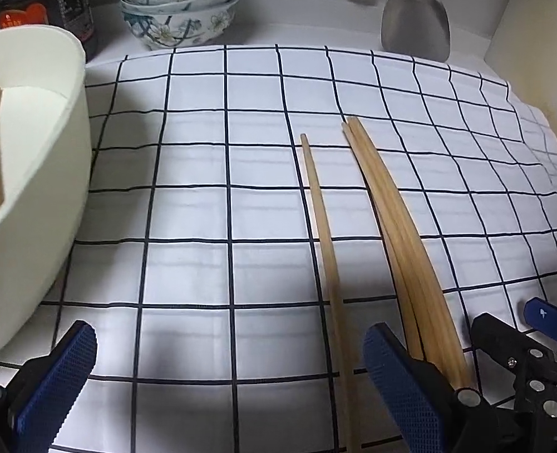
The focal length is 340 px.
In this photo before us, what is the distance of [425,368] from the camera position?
0.278 feet

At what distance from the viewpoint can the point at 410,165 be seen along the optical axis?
25.3 cm

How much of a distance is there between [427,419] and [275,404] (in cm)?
9.5

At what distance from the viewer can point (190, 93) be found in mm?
257

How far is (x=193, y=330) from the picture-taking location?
0.16 m

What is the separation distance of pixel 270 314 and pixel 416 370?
0.10 m

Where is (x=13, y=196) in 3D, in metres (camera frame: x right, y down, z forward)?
(-0.093, -0.011, 0.095)

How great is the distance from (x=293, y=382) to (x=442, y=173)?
0.20 meters

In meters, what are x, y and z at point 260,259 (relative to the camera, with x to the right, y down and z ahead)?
(-0.010, 0.018, 0.190)

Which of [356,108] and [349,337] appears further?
[356,108]

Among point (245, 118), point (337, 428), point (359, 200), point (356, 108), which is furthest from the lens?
point (356, 108)

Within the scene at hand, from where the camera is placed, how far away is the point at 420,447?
68 millimetres

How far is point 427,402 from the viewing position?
2.81 inches

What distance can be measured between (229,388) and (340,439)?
0.06m

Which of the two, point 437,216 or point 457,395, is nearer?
point 457,395

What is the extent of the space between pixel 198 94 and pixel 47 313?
0.20 metres

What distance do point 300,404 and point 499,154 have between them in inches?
11.71

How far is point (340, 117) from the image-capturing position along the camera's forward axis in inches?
10.68

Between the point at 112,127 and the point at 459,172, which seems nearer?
the point at 112,127

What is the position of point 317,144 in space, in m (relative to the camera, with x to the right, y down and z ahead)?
(0.030, -0.060, 0.248)

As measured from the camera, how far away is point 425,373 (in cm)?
8.2

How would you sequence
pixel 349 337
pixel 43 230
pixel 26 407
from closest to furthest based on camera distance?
pixel 26 407 < pixel 43 230 < pixel 349 337

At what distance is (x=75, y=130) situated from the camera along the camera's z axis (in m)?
0.14
